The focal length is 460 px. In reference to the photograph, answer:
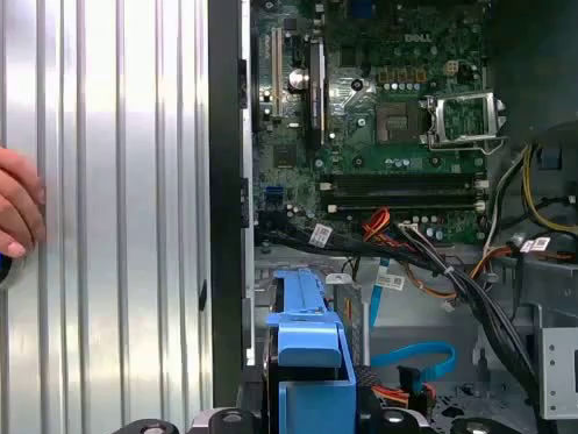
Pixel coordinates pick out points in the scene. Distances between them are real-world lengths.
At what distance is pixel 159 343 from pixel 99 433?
107mm

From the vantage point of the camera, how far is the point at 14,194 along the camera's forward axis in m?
0.416

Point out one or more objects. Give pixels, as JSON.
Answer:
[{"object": "blue flat cable", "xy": [440, 369]}]

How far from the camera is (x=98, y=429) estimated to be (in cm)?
45.2

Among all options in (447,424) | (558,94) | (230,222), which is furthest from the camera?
(447,424)

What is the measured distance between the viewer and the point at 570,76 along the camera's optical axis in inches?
13.27

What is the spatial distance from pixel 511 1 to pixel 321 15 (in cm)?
17.5

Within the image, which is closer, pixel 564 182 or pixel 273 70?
pixel 273 70

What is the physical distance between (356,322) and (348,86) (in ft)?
0.789

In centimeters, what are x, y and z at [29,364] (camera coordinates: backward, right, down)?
(-45.0, -25.8, 14.7)

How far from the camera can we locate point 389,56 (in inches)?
17.69

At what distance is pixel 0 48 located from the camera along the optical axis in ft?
1.472

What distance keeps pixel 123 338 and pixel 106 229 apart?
0.110 meters

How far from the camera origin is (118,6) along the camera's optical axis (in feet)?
1.490

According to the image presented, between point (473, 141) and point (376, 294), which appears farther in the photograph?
point (473, 141)

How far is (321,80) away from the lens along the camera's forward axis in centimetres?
37.6

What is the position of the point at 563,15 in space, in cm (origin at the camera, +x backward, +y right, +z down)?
(-34.4, 20.5, -15.0)

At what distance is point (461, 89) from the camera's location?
45.1 centimetres
